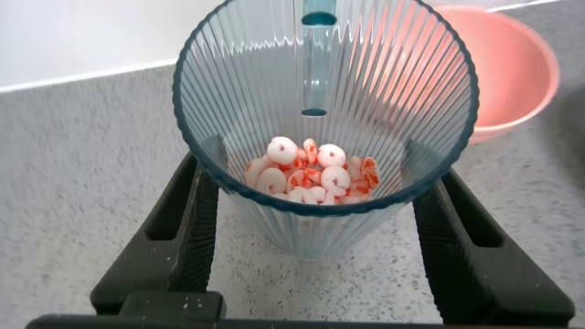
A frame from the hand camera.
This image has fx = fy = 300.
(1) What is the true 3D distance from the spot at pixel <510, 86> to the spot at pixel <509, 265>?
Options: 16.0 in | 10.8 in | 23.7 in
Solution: 10.8 in
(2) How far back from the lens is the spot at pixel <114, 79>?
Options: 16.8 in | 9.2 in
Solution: 16.8 in
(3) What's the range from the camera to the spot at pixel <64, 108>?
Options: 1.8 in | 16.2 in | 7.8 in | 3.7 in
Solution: 16.2 in
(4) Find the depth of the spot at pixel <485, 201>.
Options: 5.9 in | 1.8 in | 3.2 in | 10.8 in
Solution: 10.8 in
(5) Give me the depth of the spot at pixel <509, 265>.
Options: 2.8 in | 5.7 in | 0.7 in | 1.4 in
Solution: 2.8 in
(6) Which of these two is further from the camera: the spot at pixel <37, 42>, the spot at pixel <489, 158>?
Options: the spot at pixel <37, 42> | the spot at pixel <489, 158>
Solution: the spot at pixel <37, 42>
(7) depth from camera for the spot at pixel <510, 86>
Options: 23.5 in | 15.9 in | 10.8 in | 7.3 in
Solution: 10.8 in
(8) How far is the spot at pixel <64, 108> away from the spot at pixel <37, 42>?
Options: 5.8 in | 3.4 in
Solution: 3.4 in
